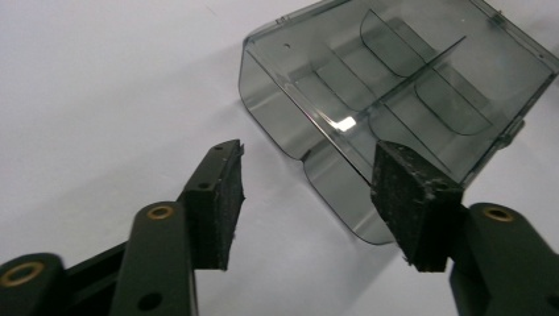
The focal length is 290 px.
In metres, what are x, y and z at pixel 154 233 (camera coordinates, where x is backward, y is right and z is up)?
(-0.063, -0.028, -0.017)

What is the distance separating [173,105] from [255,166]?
6.2 centimetres

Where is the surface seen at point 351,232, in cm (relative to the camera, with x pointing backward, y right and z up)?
(-16.1, 4.0, -4.2)

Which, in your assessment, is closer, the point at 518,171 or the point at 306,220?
the point at 306,220

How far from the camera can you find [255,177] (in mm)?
162

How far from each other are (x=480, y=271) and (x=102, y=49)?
0.213 meters

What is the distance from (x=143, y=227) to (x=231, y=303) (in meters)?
0.087

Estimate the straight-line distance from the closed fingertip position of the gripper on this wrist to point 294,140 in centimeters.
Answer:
4.4

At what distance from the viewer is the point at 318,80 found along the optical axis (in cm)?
20.2

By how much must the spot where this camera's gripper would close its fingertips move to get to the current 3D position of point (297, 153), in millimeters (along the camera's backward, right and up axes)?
(-49, 0, 5)

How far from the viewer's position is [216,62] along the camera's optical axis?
0.191 meters

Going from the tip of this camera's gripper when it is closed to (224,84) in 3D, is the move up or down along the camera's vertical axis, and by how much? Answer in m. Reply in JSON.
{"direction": "up", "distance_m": 0.049}

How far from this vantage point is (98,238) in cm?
13.3

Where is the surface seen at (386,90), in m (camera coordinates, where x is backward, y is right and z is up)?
(-0.215, 0.081, 0.051)

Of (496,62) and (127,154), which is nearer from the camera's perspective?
(127,154)

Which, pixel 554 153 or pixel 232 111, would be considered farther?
pixel 554 153

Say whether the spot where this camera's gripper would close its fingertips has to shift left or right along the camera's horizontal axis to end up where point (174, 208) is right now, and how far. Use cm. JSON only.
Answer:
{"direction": "left", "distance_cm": 3.6}

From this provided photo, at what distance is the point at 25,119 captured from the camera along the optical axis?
0.150 metres

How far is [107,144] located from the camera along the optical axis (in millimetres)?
153

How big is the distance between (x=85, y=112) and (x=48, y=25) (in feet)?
0.230

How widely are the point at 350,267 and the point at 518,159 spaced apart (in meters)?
0.171

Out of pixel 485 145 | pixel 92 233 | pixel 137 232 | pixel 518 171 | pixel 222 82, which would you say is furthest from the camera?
pixel 518 171

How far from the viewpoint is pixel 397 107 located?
0.209 meters

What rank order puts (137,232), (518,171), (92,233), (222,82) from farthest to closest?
(518,171) → (222,82) → (92,233) → (137,232)

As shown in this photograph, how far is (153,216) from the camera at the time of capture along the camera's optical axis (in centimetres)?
6.9

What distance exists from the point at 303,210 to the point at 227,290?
0.057 meters

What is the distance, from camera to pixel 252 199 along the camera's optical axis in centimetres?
15.6
